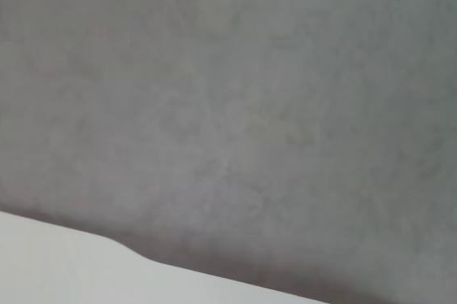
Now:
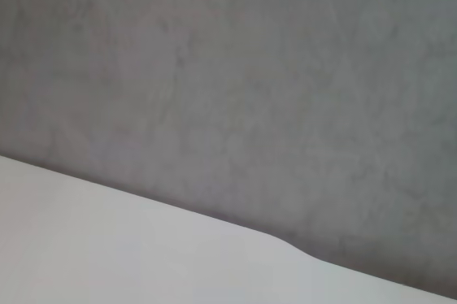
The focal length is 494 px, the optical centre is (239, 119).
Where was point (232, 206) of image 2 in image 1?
[58, 204]
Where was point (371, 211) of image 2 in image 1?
[213, 206]
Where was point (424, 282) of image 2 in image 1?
[265, 274]
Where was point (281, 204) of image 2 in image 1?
[115, 201]
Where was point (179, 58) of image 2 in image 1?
out of view
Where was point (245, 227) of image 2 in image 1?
[74, 226]
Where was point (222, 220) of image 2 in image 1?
[44, 220]
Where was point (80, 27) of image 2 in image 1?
out of view
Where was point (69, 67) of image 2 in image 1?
out of view
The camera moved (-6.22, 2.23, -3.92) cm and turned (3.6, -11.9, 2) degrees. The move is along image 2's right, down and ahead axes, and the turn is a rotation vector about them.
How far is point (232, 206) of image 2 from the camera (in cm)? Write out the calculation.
Match in image 1: (58, 204)
Lens distortion: small
With the camera's turn undone = (58, 204) rotated by (-3.6, 11.9, -2) degrees = (170, 236)
Shift in x = 170 - 232 = -62 px
Pixels from centre = 170 - 239 = -69 px
Depth = (focal length * move right - pixels from centre * move ahead) / shift = (494 * (-6.22) - (-69) * (-3.92)) / (-62) = (-3072.68 - 270.48) / (-62) = -3343.16 / (-62) = 53.9 cm
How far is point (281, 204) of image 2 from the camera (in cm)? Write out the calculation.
Match in image 1: (115, 201)
Lens distortion: small
With the camera's turn undone = (115, 201) rotated by (-3.6, 11.9, -2) degrees = (223, 233)
Shift in x = 223 - 281 = -58 px
Pixels from centre = 223 - 239 = -16 px
Depth = (focal length * move right - pixels from centre * move ahead) / shift = (494 * (-6.22) - (-16) * (-3.92)) / (-58) = (-3072.68 - 62.72) / (-58) = -3135.4 / (-58) = 54.1 cm
